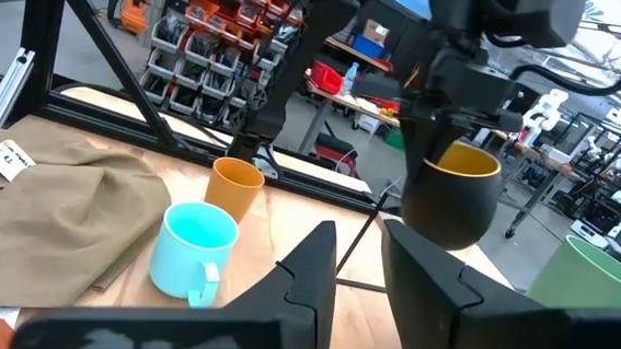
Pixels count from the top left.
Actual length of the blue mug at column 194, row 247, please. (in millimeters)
I make the blue mug at column 194, row 247 about 112 millimeters.
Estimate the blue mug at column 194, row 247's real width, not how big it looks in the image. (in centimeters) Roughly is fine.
Something like 8 centimeters.
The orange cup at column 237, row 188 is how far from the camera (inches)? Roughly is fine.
Estimated at 20 inches.
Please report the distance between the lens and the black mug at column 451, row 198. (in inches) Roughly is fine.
Approximately 15 inches.
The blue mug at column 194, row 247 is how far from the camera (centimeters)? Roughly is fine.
Roughly 37 centimeters from the viewpoint.
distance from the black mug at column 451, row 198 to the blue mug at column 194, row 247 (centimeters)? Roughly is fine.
My estimate is 28 centimeters.
